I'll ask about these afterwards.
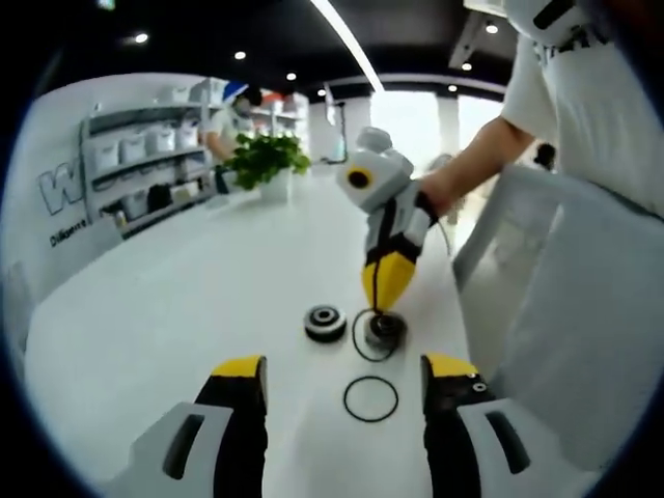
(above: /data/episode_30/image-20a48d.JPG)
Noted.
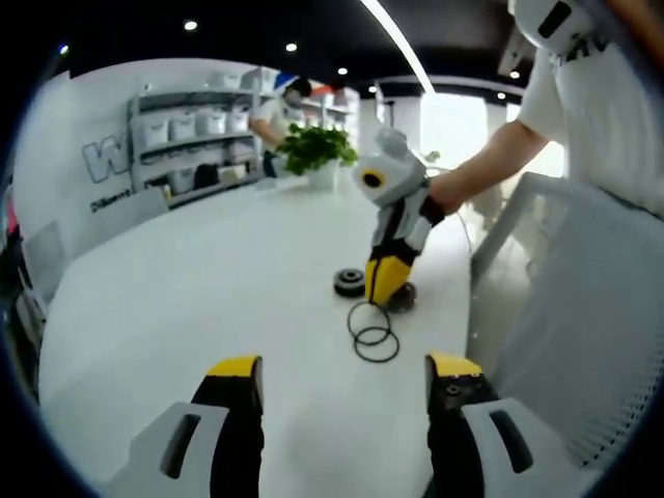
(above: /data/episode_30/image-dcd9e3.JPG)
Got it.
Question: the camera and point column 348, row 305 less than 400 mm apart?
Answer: yes

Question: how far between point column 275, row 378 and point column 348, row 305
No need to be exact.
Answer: roughly 119 mm

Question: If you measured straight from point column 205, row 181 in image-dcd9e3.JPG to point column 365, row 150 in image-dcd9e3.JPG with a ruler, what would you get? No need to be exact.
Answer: roughly 4072 mm

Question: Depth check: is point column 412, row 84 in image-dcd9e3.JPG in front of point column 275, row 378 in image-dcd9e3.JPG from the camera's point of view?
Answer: no

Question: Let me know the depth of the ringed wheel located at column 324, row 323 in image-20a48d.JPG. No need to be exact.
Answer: roughly 208 mm

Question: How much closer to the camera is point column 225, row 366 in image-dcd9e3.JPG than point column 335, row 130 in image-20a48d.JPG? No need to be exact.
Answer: 4527 mm

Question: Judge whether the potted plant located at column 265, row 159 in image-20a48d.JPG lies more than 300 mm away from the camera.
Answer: yes

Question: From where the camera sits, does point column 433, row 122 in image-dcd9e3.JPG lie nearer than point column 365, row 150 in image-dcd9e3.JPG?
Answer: yes

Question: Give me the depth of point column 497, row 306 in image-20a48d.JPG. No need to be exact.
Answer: roughly 214 mm

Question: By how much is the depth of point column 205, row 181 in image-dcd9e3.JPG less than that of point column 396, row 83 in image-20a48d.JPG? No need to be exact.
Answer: 1960 mm

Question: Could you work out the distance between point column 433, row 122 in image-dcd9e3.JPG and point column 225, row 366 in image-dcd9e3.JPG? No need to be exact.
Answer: roughly 5586 mm

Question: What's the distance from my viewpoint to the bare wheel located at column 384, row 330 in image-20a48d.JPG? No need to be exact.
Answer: roughly 193 mm

